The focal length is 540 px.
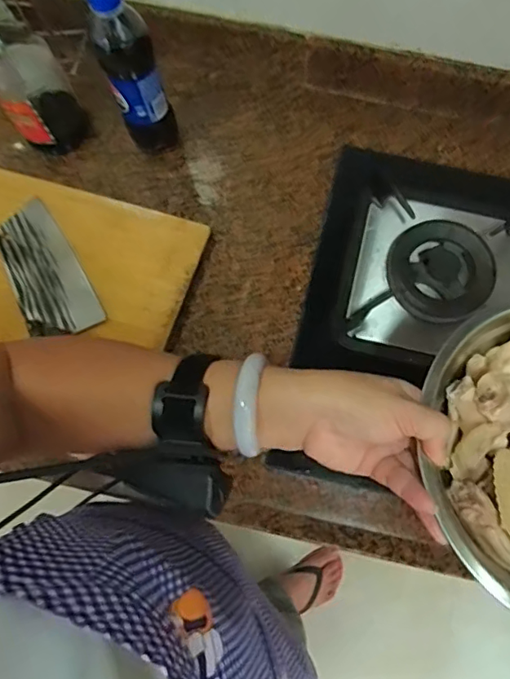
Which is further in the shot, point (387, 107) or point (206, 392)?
point (387, 107)

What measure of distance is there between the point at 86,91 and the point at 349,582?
124.5 centimetres

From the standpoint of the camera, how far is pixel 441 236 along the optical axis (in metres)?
0.629

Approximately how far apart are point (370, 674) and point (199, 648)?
3.894 feet

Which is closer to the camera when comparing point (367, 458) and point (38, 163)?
point (367, 458)

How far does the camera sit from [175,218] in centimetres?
68.8

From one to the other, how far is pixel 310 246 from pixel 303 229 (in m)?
0.026

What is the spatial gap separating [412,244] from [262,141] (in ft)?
0.835

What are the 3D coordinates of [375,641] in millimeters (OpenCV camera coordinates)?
(304, 733, 1372)

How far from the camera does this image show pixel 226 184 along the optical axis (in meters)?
0.713

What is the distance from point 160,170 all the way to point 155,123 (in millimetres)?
68

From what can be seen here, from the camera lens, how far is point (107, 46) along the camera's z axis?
0.571m

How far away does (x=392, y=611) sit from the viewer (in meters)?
1.381

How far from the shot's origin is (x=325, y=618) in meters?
1.396

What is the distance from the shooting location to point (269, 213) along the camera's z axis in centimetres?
70.0

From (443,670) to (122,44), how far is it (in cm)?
146.5

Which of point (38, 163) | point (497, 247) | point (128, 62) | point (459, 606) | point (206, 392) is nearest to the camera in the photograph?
point (206, 392)

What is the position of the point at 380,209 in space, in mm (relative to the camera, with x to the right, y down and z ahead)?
(162, -168, 668)

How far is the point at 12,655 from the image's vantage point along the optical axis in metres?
0.238

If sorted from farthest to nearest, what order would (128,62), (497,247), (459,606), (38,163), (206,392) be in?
(459,606) > (38,163) > (497,247) > (128,62) > (206,392)

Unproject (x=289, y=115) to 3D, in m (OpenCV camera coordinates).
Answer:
(0.050, -0.317, 0.735)

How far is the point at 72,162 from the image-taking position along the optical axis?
74.1cm

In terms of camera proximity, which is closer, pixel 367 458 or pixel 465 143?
pixel 367 458
